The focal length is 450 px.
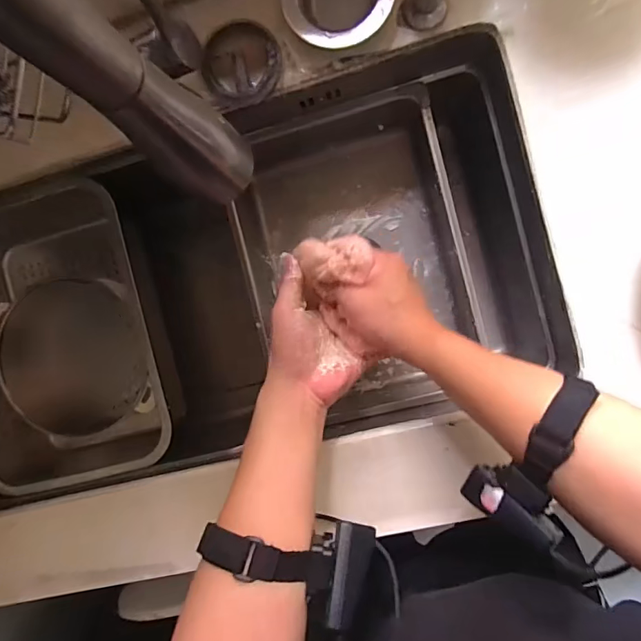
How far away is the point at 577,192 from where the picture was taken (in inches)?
16.55

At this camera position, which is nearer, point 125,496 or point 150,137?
point 150,137

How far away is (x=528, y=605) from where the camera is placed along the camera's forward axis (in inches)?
12.67

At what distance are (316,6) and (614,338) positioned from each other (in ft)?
1.437

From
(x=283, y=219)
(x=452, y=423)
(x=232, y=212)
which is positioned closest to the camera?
(x=452, y=423)

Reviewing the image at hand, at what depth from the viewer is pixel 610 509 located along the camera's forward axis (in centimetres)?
27.3

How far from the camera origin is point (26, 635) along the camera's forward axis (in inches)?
28.60

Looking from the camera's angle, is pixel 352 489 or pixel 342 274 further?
pixel 352 489

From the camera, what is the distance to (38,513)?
0.526 meters

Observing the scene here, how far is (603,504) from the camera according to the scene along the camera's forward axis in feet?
0.906

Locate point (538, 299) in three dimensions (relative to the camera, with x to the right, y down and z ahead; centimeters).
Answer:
(24.5, -2.4, 49.5)

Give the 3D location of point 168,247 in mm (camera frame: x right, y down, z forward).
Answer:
(-221, -107, 656)

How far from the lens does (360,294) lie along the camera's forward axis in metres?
0.399

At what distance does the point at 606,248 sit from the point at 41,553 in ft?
2.263

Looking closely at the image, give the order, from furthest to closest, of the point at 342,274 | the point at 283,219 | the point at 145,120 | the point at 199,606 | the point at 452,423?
the point at 283,219, the point at 452,423, the point at 342,274, the point at 199,606, the point at 145,120

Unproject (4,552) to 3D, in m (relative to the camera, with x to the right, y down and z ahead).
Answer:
(-0.360, 0.264, 0.518)

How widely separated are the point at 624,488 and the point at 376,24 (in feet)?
1.433

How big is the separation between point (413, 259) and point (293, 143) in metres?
0.222

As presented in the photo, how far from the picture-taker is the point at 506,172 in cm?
49.4

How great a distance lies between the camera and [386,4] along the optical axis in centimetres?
41.7

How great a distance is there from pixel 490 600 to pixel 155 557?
399 millimetres

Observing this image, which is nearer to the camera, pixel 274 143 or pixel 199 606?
pixel 199 606

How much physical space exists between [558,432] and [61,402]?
24.24 inches
